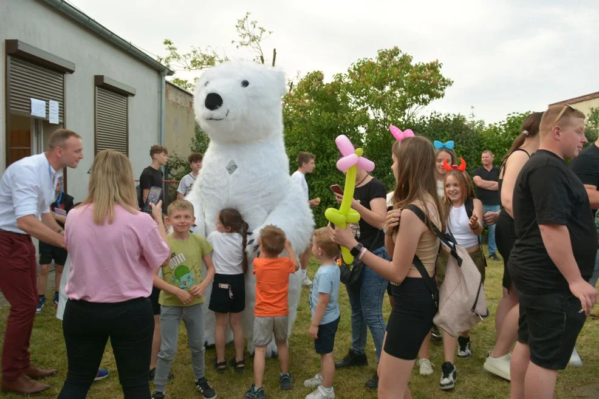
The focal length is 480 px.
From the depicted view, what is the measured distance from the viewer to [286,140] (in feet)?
31.9

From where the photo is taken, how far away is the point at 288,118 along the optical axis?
9.95 metres

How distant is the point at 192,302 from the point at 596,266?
9.11ft

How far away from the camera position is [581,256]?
7.05 ft

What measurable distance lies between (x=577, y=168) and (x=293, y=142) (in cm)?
707

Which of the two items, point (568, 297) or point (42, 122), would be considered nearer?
point (568, 297)

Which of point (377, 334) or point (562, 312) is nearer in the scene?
point (562, 312)

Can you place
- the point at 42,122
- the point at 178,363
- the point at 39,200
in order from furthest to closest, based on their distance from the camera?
the point at 42,122 → the point at 178,363 → the point at 39,200

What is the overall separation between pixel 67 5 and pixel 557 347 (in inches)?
292

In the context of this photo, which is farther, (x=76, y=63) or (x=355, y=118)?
(x=355, y=118)

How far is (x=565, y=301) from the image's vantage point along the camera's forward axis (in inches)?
81.7

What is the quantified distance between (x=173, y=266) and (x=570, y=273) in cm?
220

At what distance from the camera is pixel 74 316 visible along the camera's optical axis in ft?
6.85

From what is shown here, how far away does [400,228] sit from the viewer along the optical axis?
2.11 metres

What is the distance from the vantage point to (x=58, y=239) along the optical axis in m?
2.70

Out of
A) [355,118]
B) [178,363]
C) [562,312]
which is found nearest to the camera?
[562,312]

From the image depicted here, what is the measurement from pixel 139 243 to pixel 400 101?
911cm

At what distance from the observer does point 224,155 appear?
3826 mm

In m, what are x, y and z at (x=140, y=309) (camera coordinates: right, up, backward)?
(-0.72, -0.50, -2.14)

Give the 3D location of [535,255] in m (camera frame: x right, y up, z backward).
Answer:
(1.08, -0.26, -2.18)

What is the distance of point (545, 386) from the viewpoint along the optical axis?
6.87ft

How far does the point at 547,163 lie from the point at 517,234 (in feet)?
1.33

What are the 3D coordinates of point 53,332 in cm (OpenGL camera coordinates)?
(-221, -120, -429)
